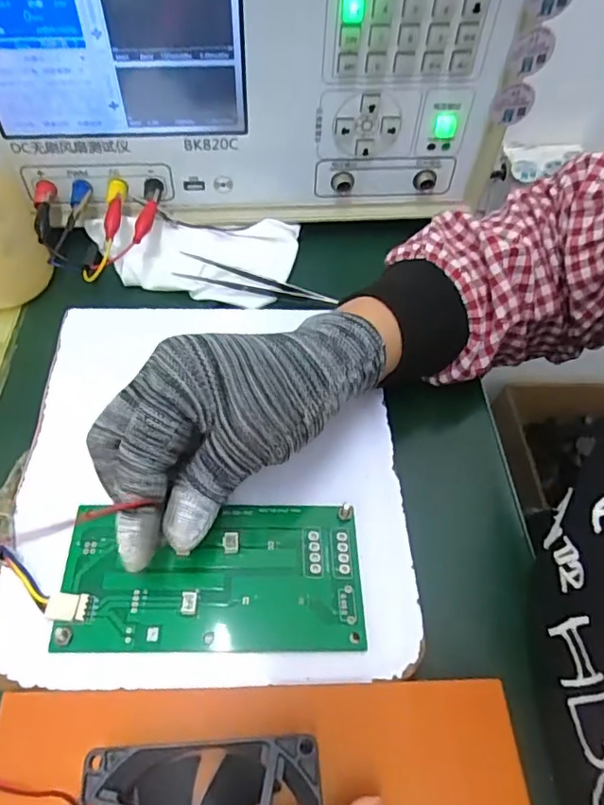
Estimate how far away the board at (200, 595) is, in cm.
25.4
